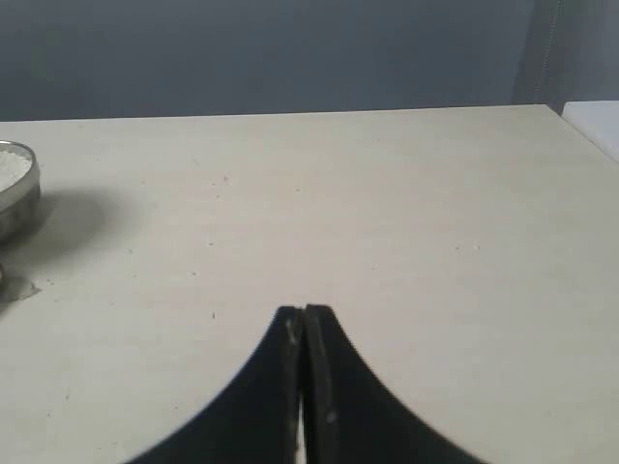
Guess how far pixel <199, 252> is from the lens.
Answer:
42.1 cm
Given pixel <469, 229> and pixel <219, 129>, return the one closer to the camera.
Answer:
pixel <469, 229>
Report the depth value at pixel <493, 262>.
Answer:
40.5 cm
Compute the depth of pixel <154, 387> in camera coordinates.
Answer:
30.9 cm
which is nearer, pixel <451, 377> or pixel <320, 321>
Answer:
pixel <320, 321>
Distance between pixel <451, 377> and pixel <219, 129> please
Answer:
44.2 cm
